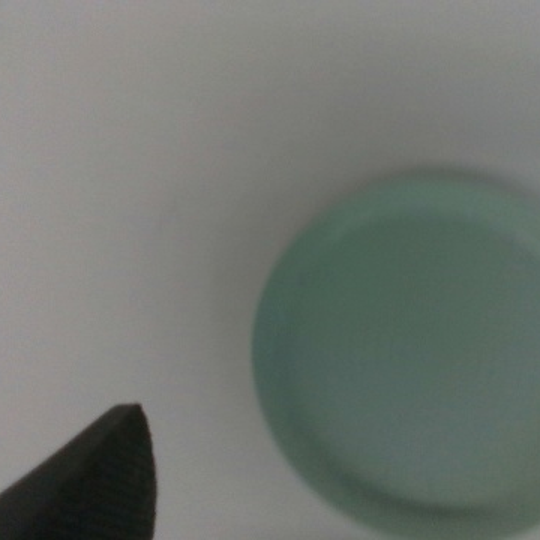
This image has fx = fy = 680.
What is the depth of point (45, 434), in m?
0.33
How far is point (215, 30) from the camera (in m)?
0.41
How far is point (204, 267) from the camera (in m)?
0.36
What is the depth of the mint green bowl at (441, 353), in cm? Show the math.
Physical size ≈ 19.6 cm
Edges: (345, 512), (527, 198)
Size in pixels = √((527 − 345)² + (512 − 198)²) = 363 px
Depth = focal length × physical size / size in pixels = 680 × 19.6 / 363 = 36.7 cm
